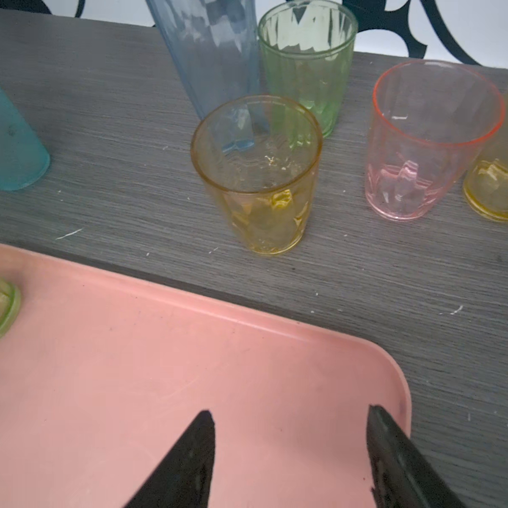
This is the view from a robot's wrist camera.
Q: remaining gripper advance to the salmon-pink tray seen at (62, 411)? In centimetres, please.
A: ~7.0 centimeters
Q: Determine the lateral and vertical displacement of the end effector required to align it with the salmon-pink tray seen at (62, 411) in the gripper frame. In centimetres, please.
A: left 15.8 centimeters; down 9.1 centimeters
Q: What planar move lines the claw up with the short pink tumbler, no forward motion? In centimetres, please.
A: right 9.2 centimeters; up 5.9 centimeters
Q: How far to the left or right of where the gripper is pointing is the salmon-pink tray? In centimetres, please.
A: left 15.8 centimeters
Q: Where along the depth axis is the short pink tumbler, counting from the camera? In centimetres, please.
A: ~18.2 centimeters
